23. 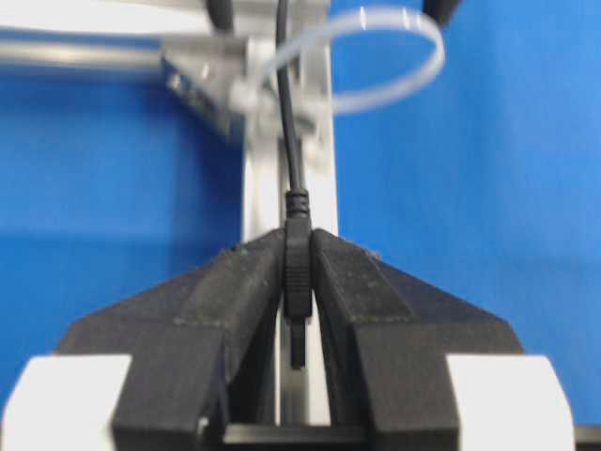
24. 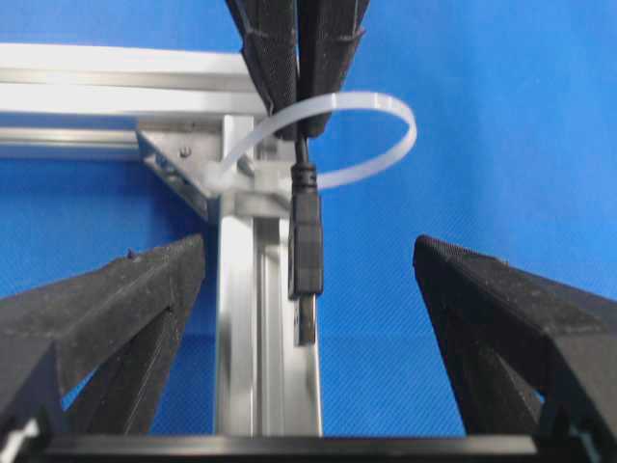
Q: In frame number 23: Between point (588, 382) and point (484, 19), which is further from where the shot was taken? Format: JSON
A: {"answer": "point (484, 19)"}
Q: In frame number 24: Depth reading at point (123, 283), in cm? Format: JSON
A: {"answer_cm": 10.7}
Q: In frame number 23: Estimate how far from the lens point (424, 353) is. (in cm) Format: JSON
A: {"answer_cm": 6.9}
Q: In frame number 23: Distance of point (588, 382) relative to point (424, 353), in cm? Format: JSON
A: {"answer_cm": 16.5}
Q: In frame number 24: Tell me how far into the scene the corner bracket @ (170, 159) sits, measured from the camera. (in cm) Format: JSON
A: {"answer_cm": 20.8}
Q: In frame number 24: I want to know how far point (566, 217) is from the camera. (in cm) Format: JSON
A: {"answer_cm": 24.4}
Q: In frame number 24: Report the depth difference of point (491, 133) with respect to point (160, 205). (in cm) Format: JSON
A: {"answer_cm": 3.5}
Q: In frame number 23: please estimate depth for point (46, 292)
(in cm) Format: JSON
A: {"answer_cm": 19.4}
